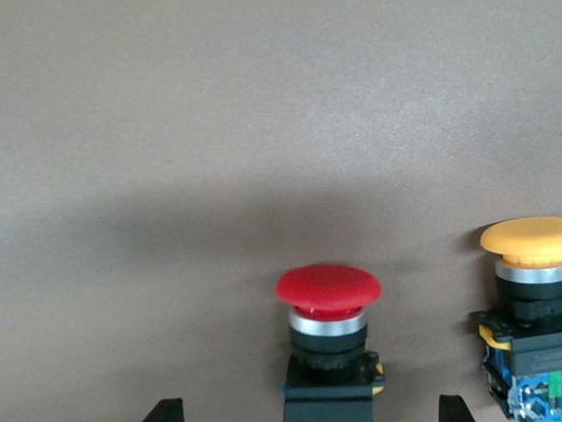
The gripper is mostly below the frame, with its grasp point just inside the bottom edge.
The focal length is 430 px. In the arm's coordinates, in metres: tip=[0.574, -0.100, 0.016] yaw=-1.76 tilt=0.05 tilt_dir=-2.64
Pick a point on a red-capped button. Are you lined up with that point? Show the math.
Red-capped button: at (326, 352)
Going straight down, the gripper lands at: (311, 404)
Error right in the picture ~ 0.006 m
Error up in the picture ~ 0.023 m
Picture right, in the arm's axes = (cos(yaw), sin(yaw)) = (cos(-1.76), sin(-1.76)) = (-0.188, -0.982)
Picture up, in the arm's axes = (-sin(yaw), cos(yaw)) = (0.982, -0.188)
Move = error right * picture right + error up * picture up = 0.006 * (-0.188, -0.982) + 0.023 * (0.982, -0.188) = (0.021, -0.010) m
New position = tip + move = (0.574, -0.100) + (0.021, -0.010) = (0.595, -0.110) m
Distance to move = sqrt(0.021**2 + (-0.010)**2) = 0.023 m
Lined up (within 0.02 m)? 0.023 >= 0.02, so no
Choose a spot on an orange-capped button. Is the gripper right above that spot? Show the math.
Orange-capped button: at (539, 318)
Going straight down, the gripper lands at: (311, 404)
Error right in the picture ~ 0.082 m
Error up in the picture ~ 0.034 m
Picture right, in the arm's axes = (cos(yaw), sin(yaw)) = (cos(-1.76), sin(-1.76)) = (-0.188, -0.982)
Picture up, in the arm's axes = (-sin(yaw), cos(yaw)) = (0.982, -0.188)
Move = error right * picture right + error up * picture up = 0.082 * (-0.188, -0.982) + 0.034 * (0.982, -0.188) = (0.018, -0.087) m
New position = tip + move = (0.574, -0.100) + (0.018, -0.087) = (0.592, -0.187) m
Distance to move = sqrt(0.018**2 + (-0.087)**2) = 0.089 m
Lined up (within 0.02 m)? 0.089 >= 0.02, so no
